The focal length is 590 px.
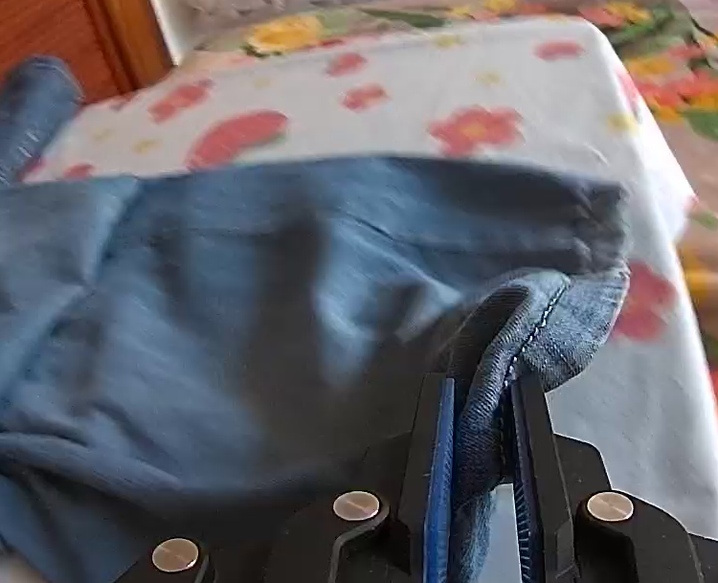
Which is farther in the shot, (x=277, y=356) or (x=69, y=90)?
(x=69, y=90)

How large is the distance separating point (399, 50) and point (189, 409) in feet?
1.157

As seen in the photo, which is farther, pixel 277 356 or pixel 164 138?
pixel 164 138

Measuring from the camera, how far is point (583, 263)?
21.7cm

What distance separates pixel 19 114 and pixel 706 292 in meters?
0.713

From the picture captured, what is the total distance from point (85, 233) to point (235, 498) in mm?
228

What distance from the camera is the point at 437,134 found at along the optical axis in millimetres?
359

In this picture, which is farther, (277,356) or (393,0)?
(393,0)

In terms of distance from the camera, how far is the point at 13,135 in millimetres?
552

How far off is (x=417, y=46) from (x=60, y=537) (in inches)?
16.74

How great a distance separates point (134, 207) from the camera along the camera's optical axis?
1.183 ft

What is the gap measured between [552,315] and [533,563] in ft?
0.221

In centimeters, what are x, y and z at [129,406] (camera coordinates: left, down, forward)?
(9.5, 4.7, 23.4)

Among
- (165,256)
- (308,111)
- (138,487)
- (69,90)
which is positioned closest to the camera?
(138,487)

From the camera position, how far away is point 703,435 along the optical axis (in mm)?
164

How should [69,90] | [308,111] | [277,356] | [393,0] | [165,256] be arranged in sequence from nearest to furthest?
[277,356] → [165,256] → [308,111] → [69,90] → [393,0]

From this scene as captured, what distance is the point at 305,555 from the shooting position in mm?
72

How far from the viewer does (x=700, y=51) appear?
2.933ft

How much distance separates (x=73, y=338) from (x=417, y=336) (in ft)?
0.597

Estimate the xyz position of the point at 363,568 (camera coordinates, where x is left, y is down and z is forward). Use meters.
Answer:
(0.001, 0.035, 0.072)

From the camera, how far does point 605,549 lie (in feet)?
0.229

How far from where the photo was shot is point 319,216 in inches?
10.63

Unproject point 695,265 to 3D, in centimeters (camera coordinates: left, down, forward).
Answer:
(-31.3, -2.1, 51.3)
